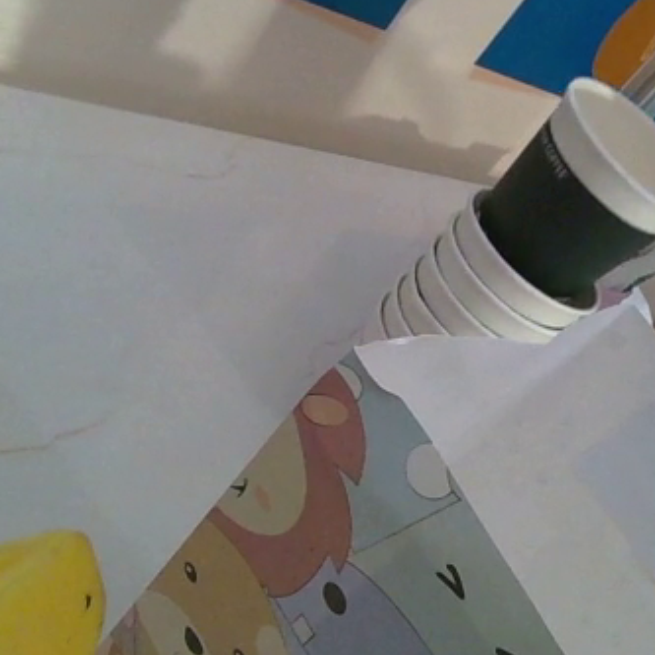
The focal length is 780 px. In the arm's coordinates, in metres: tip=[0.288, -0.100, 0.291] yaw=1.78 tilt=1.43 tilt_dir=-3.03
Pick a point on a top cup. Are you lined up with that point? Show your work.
Top cup: at (585, 183)
Spot straight below the gripper: below the image
Offset right in the image ≈ 0.105 m
Offset up in the image ≈ 0.248 m
Image right, in the arm's axes = (cos(yaw), sin(yaw)) = (cos(1.78), sin(1.78)) = (-0.208, 0.978)
Image up, in the arm's axes = (-sin(yaw), cos(yaw)) = (-0.978, -0.208)
Move = offset right × image right + offset up × image up = 0.105 × (-0.208, 0.978) + 0.248 × (-0.978, -0.208) = (-0.264, 0.051) m
Target = tip + move = (0.288, -0.100) + (-0.264, 0.051) = (0.024, -0.049) m
Length of the move = √((-0.264)² + 0.051²) = 0.269 m
Lined up (within 0.02 m)? 0.269 ≥ 0.02, so no
